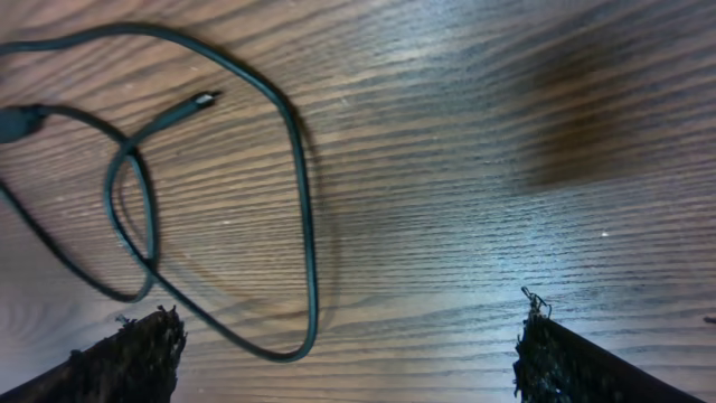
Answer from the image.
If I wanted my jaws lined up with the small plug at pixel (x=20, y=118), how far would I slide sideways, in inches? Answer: left: 7.0
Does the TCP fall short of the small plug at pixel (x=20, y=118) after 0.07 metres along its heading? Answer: Yes.
